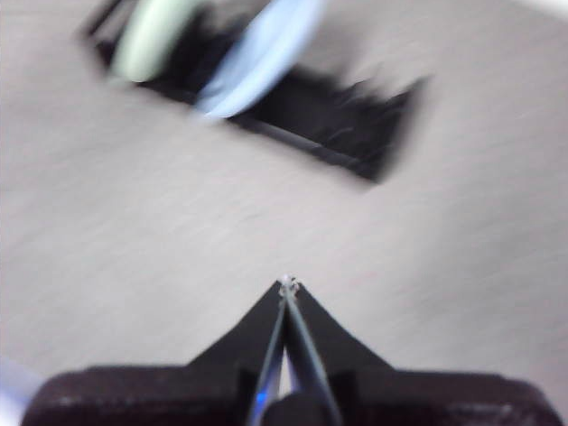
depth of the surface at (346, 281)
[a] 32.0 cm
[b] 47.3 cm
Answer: b
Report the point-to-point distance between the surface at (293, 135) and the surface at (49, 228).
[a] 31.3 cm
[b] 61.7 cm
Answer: a
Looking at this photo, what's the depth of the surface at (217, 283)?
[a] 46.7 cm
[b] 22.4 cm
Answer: a
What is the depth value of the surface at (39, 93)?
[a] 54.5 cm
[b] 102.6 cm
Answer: a
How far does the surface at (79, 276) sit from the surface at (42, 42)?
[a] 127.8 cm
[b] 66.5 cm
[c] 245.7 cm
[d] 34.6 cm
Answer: d
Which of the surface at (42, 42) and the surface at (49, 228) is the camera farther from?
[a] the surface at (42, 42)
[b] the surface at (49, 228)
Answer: a
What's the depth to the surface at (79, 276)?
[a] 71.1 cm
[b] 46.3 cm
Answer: b
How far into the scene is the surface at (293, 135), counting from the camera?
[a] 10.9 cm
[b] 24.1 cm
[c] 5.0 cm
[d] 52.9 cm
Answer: d
